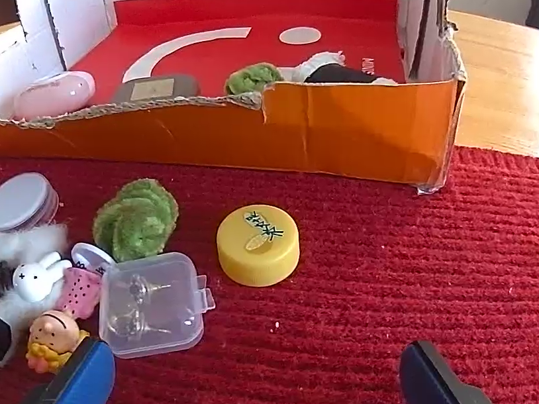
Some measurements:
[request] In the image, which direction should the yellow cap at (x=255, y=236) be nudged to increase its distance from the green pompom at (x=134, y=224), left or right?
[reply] right
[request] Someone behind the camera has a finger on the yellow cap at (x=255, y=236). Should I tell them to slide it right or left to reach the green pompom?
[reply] left
